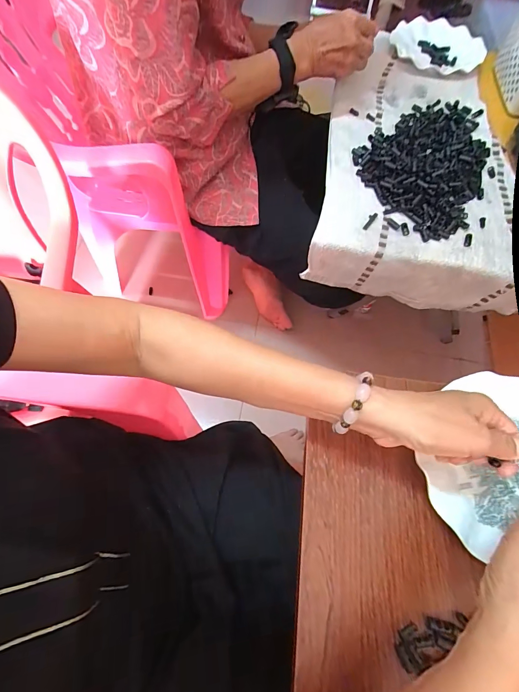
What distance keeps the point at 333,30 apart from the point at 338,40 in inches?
0.51

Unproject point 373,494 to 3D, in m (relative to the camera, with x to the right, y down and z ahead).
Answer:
(0.111, 0.145, 0.333)

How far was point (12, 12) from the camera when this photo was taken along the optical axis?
589 mm

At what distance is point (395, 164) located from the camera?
0.522 meters

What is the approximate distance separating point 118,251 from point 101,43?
0.709 metres

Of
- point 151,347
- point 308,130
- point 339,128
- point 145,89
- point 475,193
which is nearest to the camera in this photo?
point 151,347

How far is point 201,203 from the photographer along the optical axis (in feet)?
2.053

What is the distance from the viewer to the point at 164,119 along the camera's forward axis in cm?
49.0

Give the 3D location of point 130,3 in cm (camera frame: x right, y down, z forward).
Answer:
(-14.5, -38.6, 38.3)

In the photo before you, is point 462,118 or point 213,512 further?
point 462,118

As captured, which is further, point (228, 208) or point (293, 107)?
point (293, 107)

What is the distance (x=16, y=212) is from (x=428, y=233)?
633mm

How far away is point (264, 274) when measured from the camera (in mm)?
911

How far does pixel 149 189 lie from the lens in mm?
598

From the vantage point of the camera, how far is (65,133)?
708 mm

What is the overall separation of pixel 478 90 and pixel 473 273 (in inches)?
14.62

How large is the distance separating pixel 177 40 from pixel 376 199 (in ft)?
1.076

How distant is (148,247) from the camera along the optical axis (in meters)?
1.091

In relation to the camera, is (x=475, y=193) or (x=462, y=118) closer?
(x=475, y=193)

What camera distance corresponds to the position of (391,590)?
30.0 centimetres

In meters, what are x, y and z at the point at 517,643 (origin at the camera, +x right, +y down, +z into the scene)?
(0.153, 0.177, 0.202)

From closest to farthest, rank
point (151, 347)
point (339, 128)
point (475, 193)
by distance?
point (151, 347) < point (475, 193) < point (339, 128)

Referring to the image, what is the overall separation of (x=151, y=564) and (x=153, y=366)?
0.684 feet
